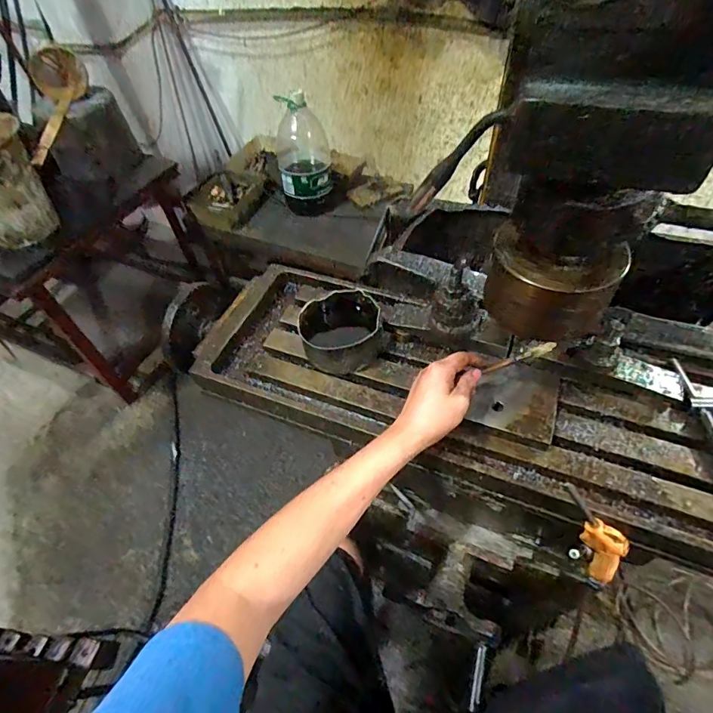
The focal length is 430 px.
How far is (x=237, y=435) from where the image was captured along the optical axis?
157.0cm

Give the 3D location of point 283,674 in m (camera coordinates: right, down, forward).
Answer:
(-0.095, 0.415, 0.567)

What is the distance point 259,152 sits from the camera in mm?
1727

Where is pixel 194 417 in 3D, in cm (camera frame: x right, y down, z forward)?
(-57.3, 21.5, 153.7)

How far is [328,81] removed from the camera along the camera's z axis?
5.184 ft

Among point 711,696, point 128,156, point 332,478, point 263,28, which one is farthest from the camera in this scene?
point 263,28

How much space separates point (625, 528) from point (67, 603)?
1468 mm

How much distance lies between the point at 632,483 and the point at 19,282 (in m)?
1.446

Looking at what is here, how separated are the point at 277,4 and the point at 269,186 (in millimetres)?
586

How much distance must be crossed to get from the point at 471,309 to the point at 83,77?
141.4 centimetres

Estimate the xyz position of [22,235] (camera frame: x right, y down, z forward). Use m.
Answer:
(-0.878, -0.318, 1.142)

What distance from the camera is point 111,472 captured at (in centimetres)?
152.8

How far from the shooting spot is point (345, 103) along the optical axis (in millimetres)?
1627

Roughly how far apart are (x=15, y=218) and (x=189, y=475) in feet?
2.924

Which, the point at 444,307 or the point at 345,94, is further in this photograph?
the point at 345,94

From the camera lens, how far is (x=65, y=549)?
1.345 m

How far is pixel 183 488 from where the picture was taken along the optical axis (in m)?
1.453

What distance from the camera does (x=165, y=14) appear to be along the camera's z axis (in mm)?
1655

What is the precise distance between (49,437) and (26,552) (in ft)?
1.403

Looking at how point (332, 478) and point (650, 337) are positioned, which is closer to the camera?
point (332, 478)

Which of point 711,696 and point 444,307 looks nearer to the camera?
point 444,307

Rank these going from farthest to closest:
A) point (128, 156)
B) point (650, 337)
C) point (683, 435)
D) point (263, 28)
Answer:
point (263, 28)
point (128, 156)
point (650, 337)
point (683, 435)

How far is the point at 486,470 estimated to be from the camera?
0.495 m
